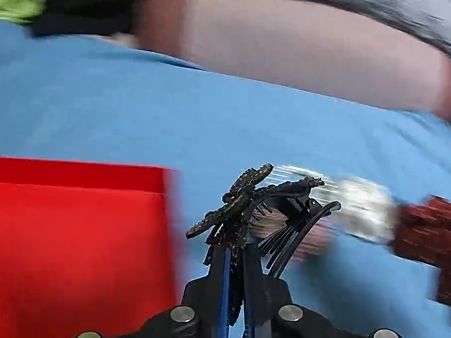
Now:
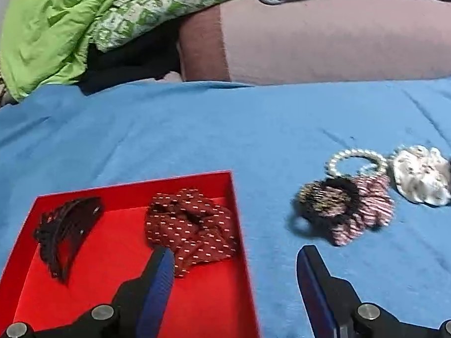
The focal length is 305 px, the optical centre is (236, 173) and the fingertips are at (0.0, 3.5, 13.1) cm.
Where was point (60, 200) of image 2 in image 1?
out of view
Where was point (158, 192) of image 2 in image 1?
[89, 176]
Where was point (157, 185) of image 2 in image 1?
[89, 168]
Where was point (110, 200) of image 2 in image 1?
[36, 174]
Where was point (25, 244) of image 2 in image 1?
out of view
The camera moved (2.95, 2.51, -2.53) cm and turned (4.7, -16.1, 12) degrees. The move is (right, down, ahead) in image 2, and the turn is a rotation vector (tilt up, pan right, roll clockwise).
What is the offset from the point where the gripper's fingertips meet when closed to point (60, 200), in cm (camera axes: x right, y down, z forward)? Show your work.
Match in image 1: out of view, so can't triangulate
Estimated depth ≈ 30.7 cm
Right of the camera ≈ -20.3 cm
Down from the camera ≈ 3.1 cm
From the fingertips = (right, down, depth) - fingertips = (-20.3, 3.1, 30.7) - (0.0, 3.5, 13.1) = (-20.3, -0.4, 17.6) cm
Between the fingers? no
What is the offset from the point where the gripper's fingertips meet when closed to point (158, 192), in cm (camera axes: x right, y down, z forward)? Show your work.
Match in image 1: (89, 176)
Lens distortion: too large to triangulate
Estimated depth ≈ 31.6 cm
Right of the camera ≈ -8.3 cm
Down from the camera ≈ 2.0 cm
From the fingertips = (right, down, depth) - fingertips = (-8.3, 2.0, 31.6) - (0.0, 3.5, 13.1) = (-8.3, -1.5, 18.5) cm
Between the fingers? no
